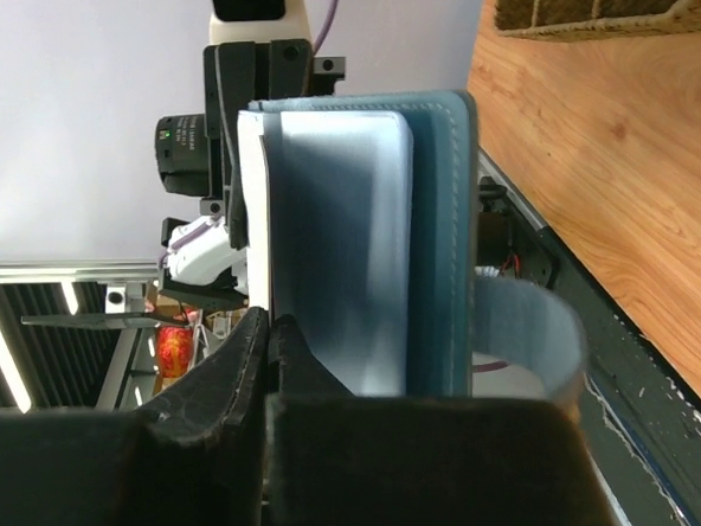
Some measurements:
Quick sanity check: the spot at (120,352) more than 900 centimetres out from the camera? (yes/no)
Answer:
No
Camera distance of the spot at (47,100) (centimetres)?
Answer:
72.5 centimetres
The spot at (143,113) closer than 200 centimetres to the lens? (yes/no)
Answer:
Yes
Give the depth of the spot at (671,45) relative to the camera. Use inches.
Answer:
14.5 inches
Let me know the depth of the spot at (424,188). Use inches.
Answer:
5.0 inches
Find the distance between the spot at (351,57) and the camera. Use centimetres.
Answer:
75.5 centimetres
